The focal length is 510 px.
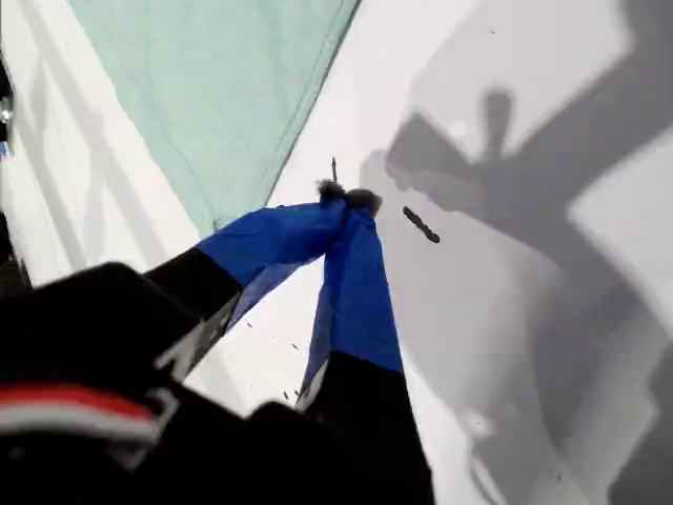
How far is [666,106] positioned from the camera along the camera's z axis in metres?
0.113

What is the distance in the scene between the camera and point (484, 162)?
0.490 ft

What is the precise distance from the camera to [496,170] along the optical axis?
0.147m

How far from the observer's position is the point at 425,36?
0.499 feet

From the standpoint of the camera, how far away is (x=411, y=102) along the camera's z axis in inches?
6.36
